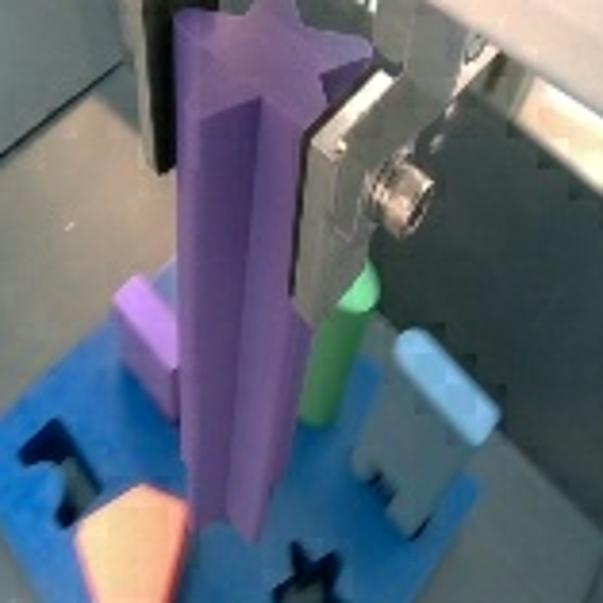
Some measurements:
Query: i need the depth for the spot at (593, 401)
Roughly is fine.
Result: 16 inches
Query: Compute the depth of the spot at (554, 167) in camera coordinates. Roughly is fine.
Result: 15 inches
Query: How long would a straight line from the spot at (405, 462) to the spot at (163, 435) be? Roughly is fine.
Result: 6 inches
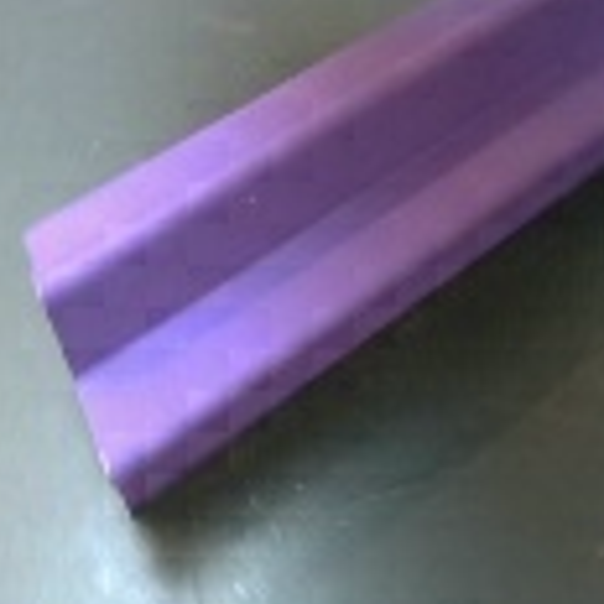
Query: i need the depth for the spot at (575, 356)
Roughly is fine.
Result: 7 inches
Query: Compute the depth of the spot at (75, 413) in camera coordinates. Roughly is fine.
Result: 7 inches
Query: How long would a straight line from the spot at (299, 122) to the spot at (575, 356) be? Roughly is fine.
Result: 3 inches
